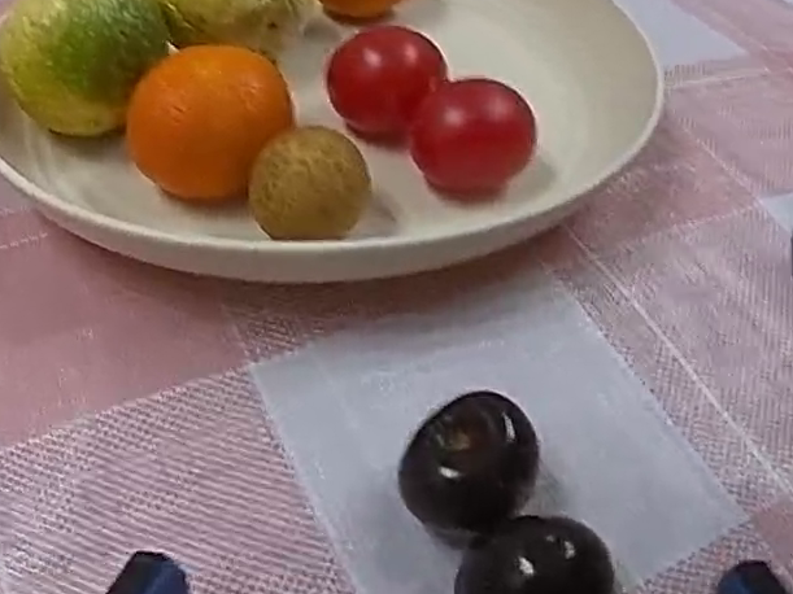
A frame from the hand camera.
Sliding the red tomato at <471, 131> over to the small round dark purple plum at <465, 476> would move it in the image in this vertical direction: down.
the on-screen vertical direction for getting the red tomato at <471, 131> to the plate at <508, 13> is up
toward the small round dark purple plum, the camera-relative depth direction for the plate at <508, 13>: closer
